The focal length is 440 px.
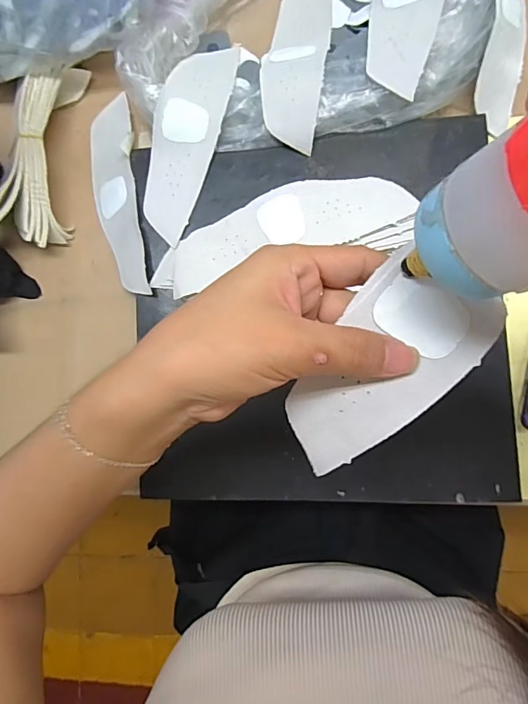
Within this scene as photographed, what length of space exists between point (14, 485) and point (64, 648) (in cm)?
121.5

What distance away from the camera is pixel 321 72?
346 millimetres

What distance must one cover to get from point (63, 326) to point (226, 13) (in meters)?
0.333

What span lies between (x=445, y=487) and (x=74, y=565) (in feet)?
3.709

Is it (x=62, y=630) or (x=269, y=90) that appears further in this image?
(x=62, y=630)

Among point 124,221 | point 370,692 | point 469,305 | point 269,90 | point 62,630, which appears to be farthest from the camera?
point 62,630

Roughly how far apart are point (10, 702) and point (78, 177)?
1.294 ft

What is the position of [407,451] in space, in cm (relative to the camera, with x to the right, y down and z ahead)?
(11.3, 7.8, 35.8)

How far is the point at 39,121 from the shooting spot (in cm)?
38.2

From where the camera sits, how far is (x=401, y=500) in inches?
13.94

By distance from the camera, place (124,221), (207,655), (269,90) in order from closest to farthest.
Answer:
(207,655) < (269,90) < (124,221)

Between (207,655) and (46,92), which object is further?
(46,92)

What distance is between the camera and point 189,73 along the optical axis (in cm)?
36.8

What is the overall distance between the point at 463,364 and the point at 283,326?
8.3 cm

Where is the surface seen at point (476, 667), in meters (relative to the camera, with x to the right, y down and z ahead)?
(0.102, 0.151, 0.225)

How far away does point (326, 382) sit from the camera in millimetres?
214

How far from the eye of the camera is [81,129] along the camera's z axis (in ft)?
1.352

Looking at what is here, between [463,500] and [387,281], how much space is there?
0.231m

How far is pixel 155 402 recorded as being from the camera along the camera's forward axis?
0.594 feet

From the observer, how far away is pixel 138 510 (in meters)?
1.187

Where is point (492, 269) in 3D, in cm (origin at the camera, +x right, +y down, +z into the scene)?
(7.0, -2.6, 13.8)

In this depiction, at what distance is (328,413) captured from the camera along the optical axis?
22.0 centimetres
